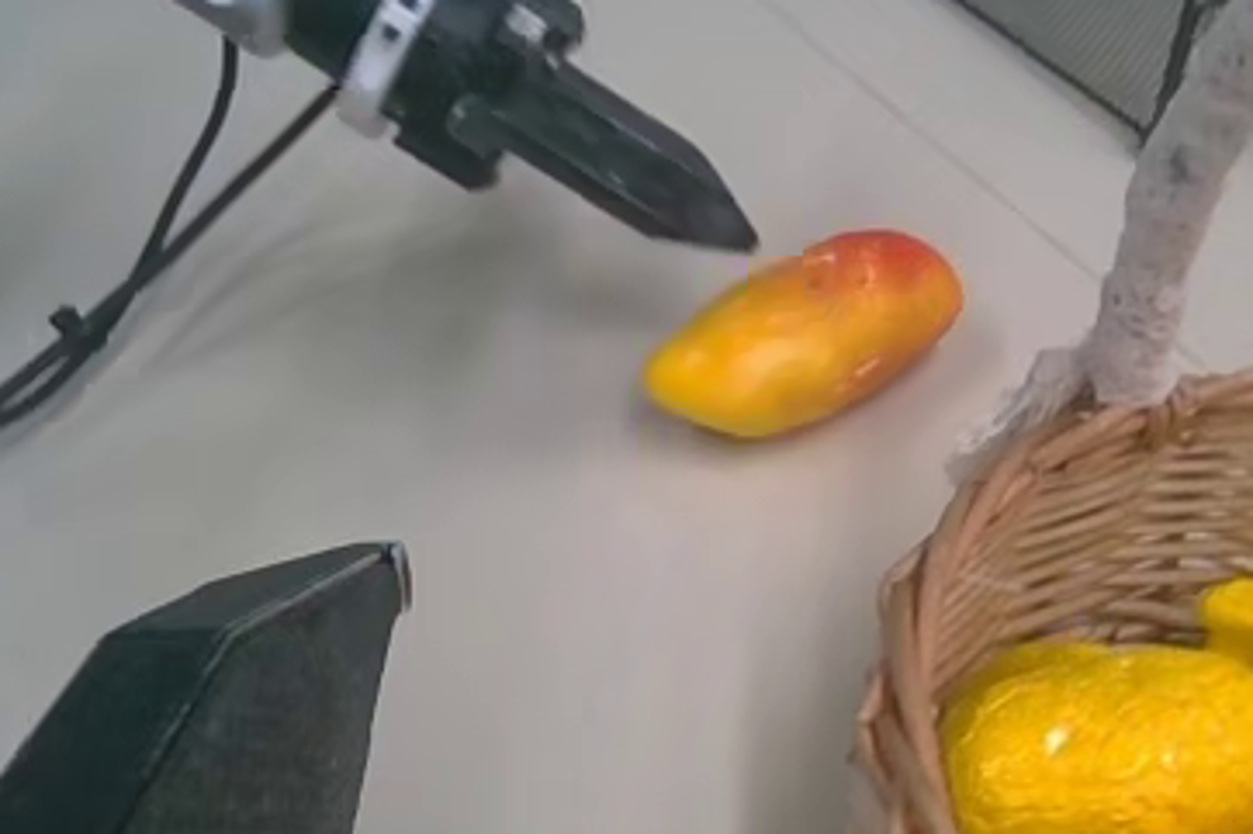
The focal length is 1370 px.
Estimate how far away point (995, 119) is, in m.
0.575
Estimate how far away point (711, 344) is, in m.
0.399
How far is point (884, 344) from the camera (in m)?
0.418
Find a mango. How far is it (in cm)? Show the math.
Pixel: (797, 340)
Endpoints: (768, 267), (839, 409)
Size in the image = √((839 - 768)² + (409 - 267)²) = 159 px
Real size ≈ 4.8 cm
Distance = focal length × real size / size in the image = 1370 × 4.8 / 159 = 41.4 cm
